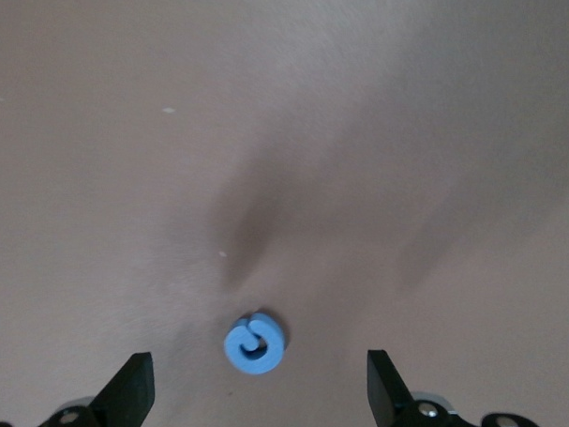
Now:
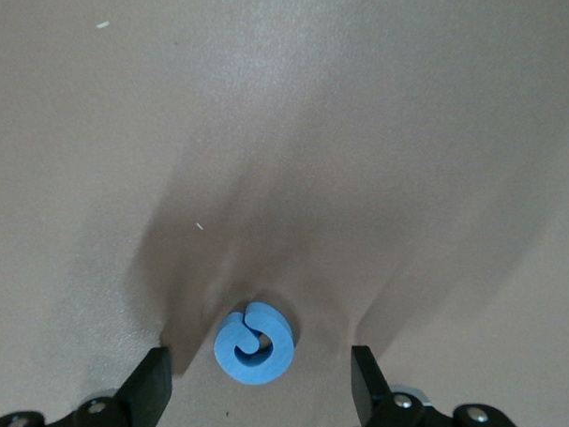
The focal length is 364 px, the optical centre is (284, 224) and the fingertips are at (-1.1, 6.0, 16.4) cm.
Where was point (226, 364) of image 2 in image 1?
[232, 356]
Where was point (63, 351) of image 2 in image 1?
[116, 336]
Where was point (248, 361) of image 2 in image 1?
[249, 356]
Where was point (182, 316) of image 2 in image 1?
[203, 317]
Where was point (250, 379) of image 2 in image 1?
[249, 369]
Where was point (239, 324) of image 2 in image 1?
[244, 328]
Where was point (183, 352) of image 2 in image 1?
[201, 343]
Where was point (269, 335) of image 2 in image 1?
[265, 339]
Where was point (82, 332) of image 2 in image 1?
[133, 320]
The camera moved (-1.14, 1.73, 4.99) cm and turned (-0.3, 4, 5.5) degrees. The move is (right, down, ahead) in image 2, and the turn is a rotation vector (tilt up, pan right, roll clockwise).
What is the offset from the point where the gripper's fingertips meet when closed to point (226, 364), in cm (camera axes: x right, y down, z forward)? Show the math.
Same point in image 1: (232, 356)
Lens distortion: small
Without the rotation = (232, 356) rotated by (0.3, -4, -5.5) degrees = (219, 361)
Parallax in x = 219 − 226 = -7 px, too small to triangulate
Depth by eye ≈ 14.6 cm
Right of the camera = (x − centre x) × depth / focal length = (226 − 284) × 14.6 / 364 = -2.3 cm
Down from the camera = (y − centre y) × depth / focal length = (364 − 224) × 14.6 / 364 = 5.6 cm
From the fingertips = (right, down, depth) − fingertips = (-2.3, 5.6, 14.6) − (-1.1, 6.0, 16.4) = (-1.2, -0.4, -1.8) cm
Between the fingers? yes
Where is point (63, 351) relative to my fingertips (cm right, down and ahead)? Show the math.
Same point in image 1: (116, 336)
Lens distortion: small
Without the rotation = (116, 336) rotated by (0.3, -4, -5.5) degrees = (96, 355)
Parallax in x = 96 − 63 = 33 px
Pixels from centre = 96 − 284 = -188 px
Depth = (focal length × move right − pixels from centre × move ahead) / parallax = (364 × (-1.14) − (-188) × 4.99) / 33 = (-414.96 − (-938.12)) / 33 = 523.16 / 33 = 15.9 cm
Right of the camera = (x − centre x) × depth / focal length = (63 − 284) × 15.9 / 364 = -9.7 cm
Down from the camera = (y − centre y) × depth / focal length = (351 − 224) × 15.9 / 364 = 5.5 cm
From the fingertips = (right, down, depth) − fingertips = (-9.7, 5.5, 15.9) − (-1.1, 6.0, 16.4) = (-8.6, -0.5, -0.5) cm
Between the fingers? no
